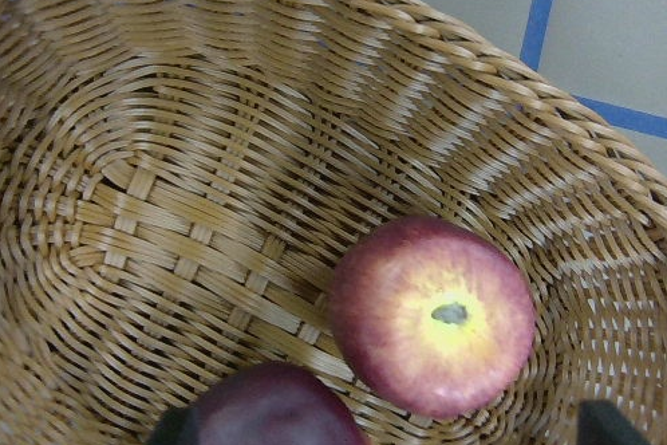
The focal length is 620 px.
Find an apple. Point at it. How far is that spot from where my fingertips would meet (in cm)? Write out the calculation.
Where the fingertips would meet: pixel (383, 418), depth ≈ 16.0 cm
Apple: pixel (431, 307), depth ≈ 21.9 cm
Forward = object depth - fingertip depth = 21.9 - 16.0 = 5.9 cm
Right of the fingertips ≈ 2.1 cm
Down from the fingertips ≈ -1.8 cm
Straight-line distance = √(forward² + right² + down²) = √(5.9² + 2.1² + (-1.8)²) = 6.5 cm
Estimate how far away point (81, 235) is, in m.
0.257
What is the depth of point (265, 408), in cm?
22.0
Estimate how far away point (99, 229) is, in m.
0.258
